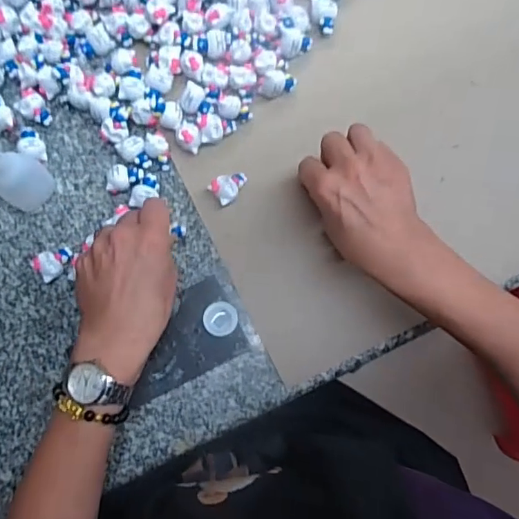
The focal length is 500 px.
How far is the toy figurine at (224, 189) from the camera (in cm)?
46.8
